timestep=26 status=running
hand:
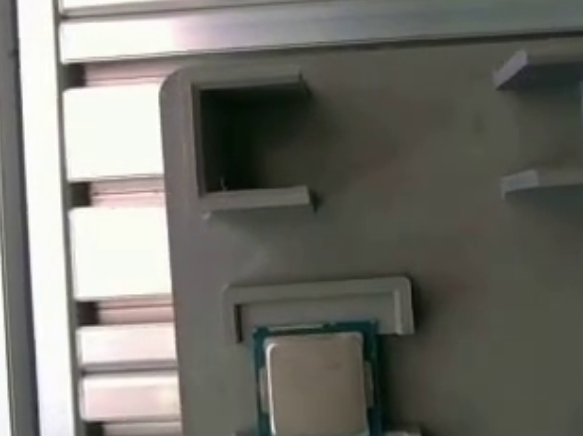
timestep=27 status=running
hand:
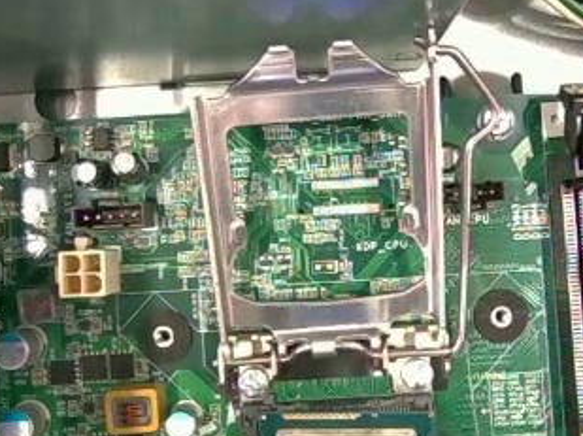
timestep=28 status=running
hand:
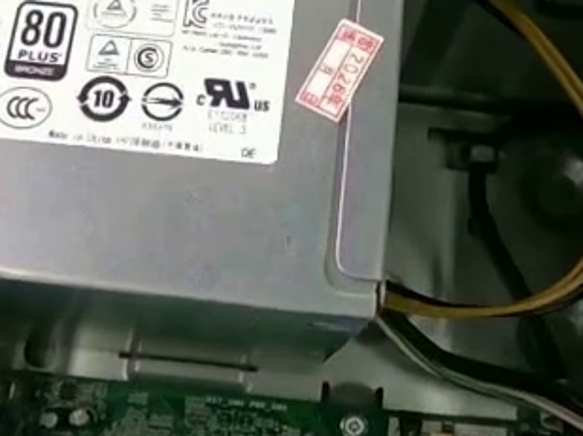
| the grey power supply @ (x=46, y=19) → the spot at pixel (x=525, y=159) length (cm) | 20.2 |
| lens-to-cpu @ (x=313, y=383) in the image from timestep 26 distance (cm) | 22.6 |
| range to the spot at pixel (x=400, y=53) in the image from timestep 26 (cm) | 23.8 |
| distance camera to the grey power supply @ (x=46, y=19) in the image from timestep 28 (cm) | 10.8 |
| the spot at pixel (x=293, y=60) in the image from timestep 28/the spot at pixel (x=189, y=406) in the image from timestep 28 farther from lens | spot at pixel (x=189, y=406) in the image from timestep 28 |
